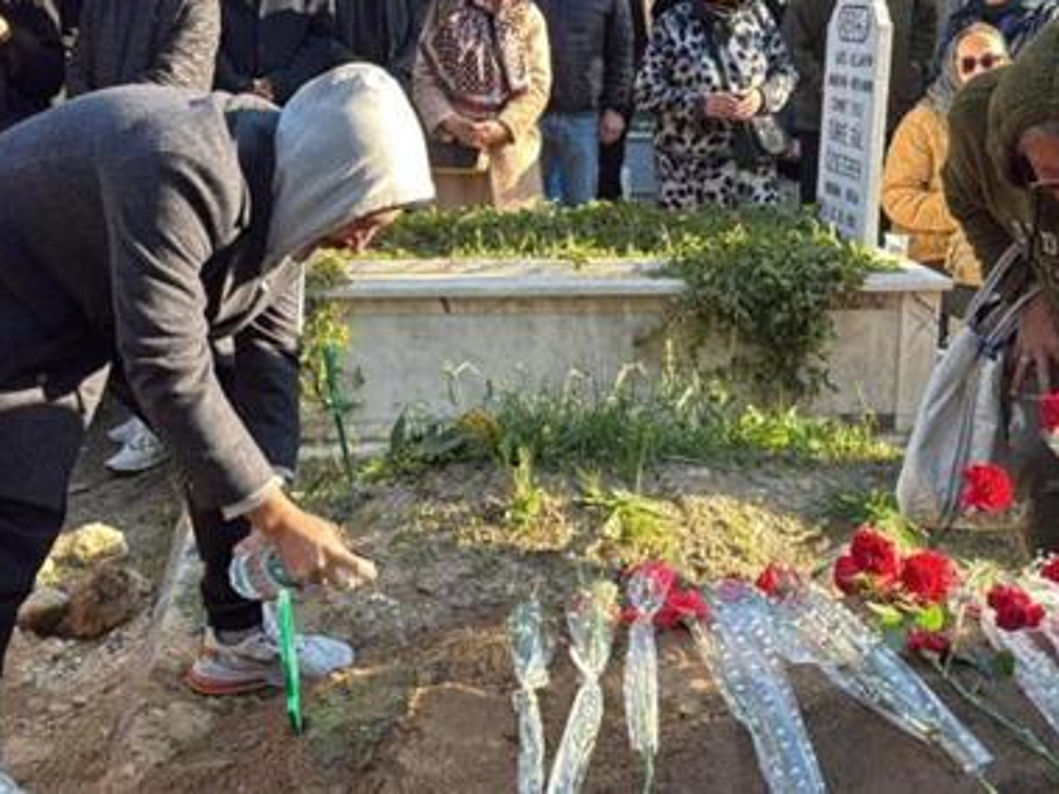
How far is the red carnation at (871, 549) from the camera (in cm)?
254.1
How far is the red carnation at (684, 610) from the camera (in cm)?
279.0
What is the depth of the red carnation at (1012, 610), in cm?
239.6
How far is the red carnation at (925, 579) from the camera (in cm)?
252.7
